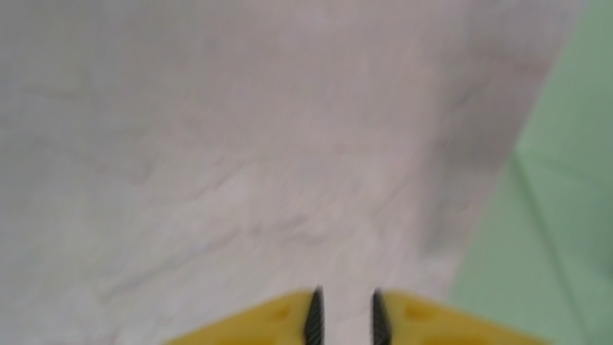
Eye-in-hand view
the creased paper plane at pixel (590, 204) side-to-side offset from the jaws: right 132 mm
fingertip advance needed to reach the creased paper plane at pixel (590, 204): 125 mm
